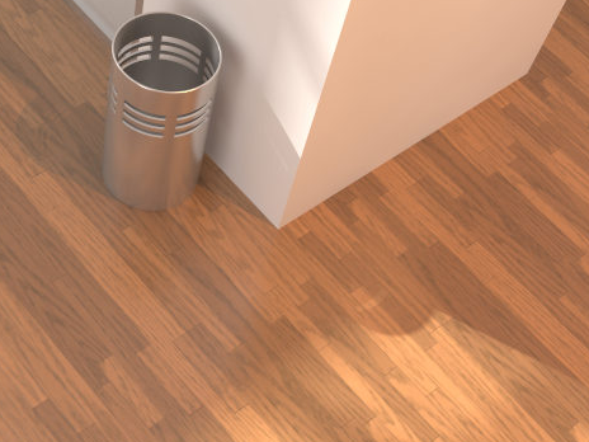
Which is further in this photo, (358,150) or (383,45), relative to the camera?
(358,150)

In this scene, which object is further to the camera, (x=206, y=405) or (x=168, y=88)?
(x=168, y=88)

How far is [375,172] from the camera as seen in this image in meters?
3.04

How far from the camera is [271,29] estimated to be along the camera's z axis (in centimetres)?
248

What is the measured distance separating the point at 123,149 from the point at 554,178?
1.23m

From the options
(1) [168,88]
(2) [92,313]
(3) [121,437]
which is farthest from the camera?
(1) [168,88]

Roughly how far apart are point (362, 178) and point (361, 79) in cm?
52

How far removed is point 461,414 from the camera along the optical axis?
267 centimetres

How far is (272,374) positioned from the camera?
2.63 meters

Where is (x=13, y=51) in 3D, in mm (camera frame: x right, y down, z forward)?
(-757, -456, 3040)

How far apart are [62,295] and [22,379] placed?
24 cm

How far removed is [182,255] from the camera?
2772mm

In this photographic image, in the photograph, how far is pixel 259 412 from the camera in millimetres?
2569

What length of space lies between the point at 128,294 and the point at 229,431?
418 mm

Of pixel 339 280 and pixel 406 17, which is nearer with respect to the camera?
pixel 406 17

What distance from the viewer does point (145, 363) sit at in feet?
8.48

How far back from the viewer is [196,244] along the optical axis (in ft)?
9.18

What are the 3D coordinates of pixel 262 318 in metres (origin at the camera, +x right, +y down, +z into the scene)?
(-0.08, 0.23, 2.71)

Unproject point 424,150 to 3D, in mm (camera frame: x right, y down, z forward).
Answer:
(359, -194, 3119)

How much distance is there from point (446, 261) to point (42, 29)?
49.9 inches

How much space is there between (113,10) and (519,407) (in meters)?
1.47

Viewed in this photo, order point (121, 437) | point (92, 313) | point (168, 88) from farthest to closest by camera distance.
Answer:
point (168, 88)
point (92, 313)
point (121, 437)

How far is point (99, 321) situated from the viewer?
2.62 meters
